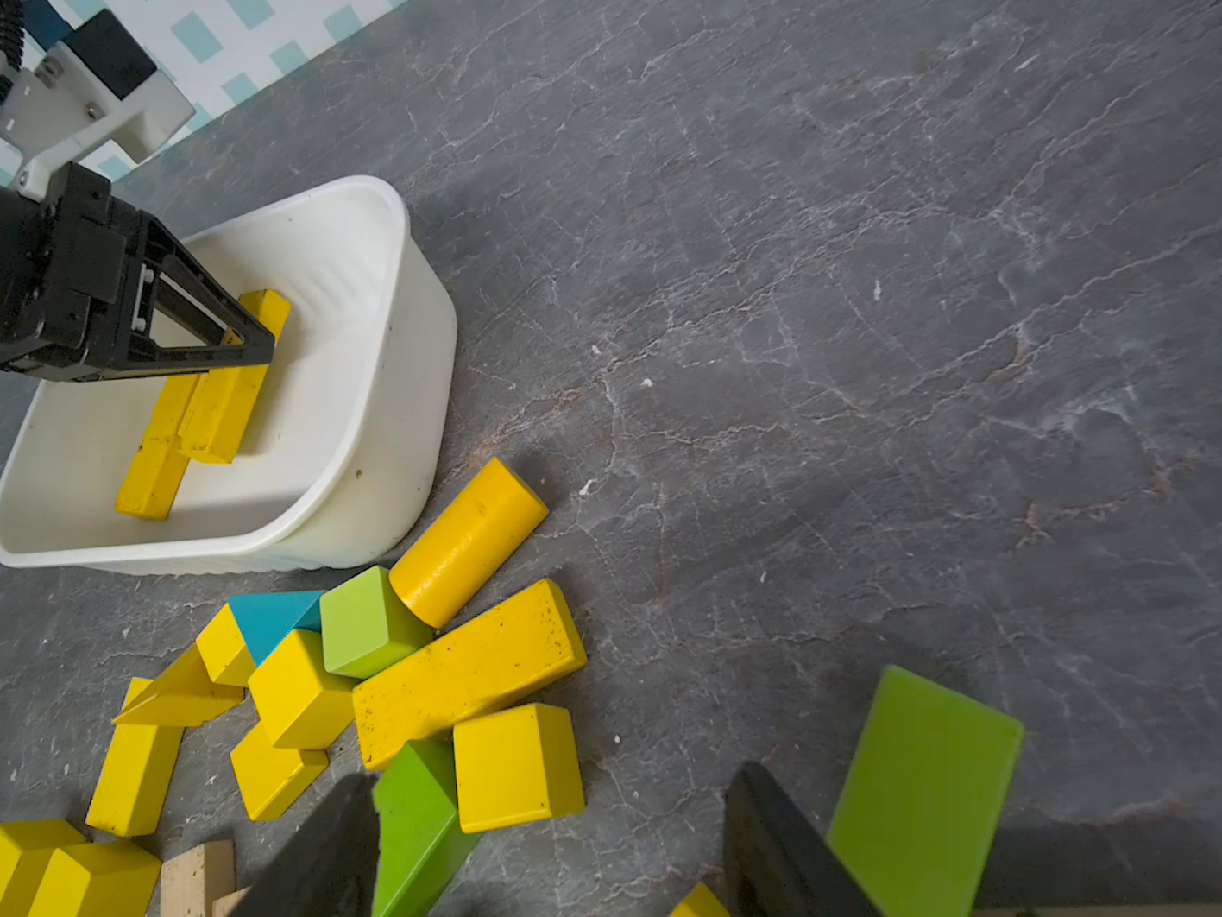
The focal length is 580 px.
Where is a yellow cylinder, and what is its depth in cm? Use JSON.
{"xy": [496, 509], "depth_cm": 21.5}
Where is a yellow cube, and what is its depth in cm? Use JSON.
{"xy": [513, 750], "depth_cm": 17.6}
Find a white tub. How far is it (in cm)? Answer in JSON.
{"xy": [318, 498], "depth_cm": 21.2}
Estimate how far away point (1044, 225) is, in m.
0.193
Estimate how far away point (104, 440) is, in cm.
33.9
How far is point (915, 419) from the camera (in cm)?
18.9
